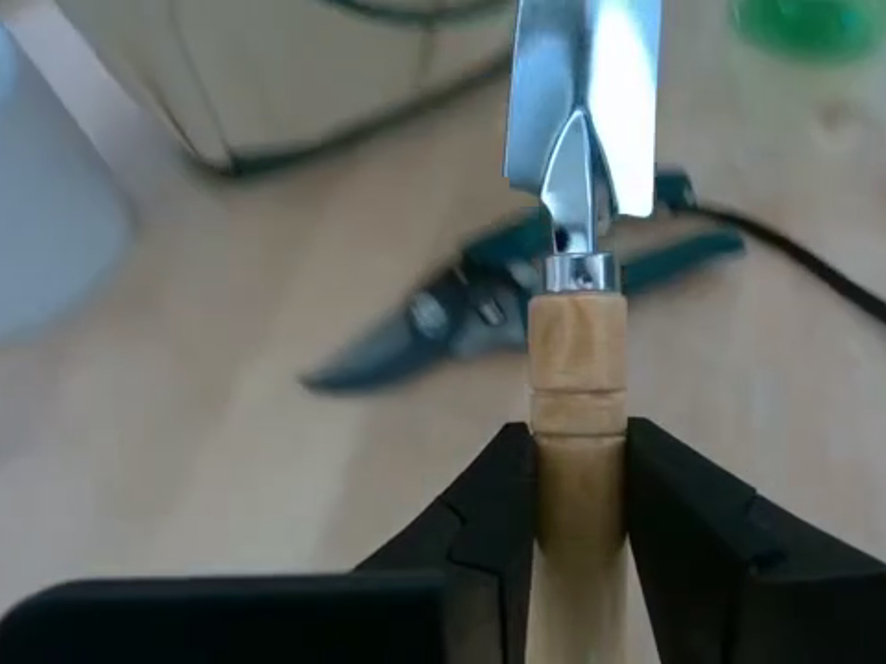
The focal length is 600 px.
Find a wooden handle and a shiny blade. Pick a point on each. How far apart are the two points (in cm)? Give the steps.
Wooden handle: pixel (576, 321), depth ≈ 9.3 cm
Shiny blade: pixel (586, 39), depth ≈ 9.3 cm
Offset across the image ≈ 4.4 cm
Depth offset = 9.3 - 9.3 = 0.0 cm
Total distance = √(offset across the image² + depth offset²) = √(4.4² + 0.0²) = 4.4 cm
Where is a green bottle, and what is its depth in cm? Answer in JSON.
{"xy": [831, 30], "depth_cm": 29.6}
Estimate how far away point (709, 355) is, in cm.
21.2
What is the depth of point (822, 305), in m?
0.22
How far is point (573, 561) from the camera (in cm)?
9.2
